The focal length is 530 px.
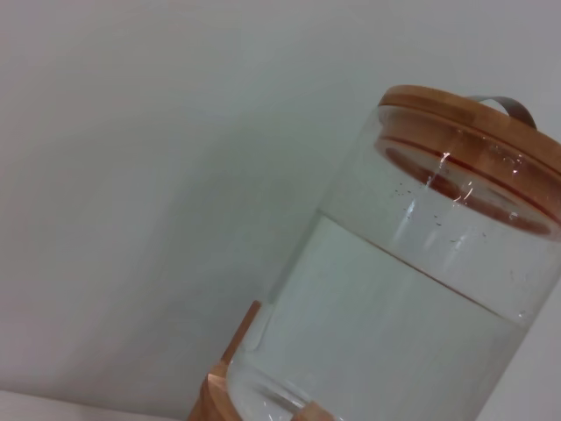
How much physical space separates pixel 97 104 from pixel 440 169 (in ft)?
0.75

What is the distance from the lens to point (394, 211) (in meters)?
0.29

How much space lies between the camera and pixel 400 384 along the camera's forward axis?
0.940 feet

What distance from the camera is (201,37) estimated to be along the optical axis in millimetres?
380

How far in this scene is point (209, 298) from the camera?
1.448 ft

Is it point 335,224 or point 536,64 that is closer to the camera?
point 335,224

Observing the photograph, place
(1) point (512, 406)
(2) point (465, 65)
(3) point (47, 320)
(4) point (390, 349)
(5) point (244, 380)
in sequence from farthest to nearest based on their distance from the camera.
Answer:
(1) point (512, 406) → (2) point (465, 65) → (3) point (47, 320) → (5) point (244, 380) → (4) point (390, 349)

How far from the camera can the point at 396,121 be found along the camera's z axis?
0.997 ft

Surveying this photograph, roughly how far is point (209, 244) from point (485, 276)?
0.717ft

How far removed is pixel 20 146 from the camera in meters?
0.35

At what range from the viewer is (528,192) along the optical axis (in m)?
0.27

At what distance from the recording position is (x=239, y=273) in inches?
17.53

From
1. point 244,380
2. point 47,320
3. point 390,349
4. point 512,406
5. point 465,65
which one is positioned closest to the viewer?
point 390,349

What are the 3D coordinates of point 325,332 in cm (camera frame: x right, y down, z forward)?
(2.8, 6.7, 29.9)

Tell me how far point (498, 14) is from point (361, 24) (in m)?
0.13

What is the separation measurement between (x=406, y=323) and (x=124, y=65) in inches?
9.75

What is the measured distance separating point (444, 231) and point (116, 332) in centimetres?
26.6

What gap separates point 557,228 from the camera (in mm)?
288

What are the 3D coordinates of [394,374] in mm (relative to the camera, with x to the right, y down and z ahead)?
(63, 86, 287)

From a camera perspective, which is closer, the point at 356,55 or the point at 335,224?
the point at 335,224

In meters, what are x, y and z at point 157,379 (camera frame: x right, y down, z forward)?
(-0.097, 0.137, 0.444)

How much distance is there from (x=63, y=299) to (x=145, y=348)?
0.257 ft
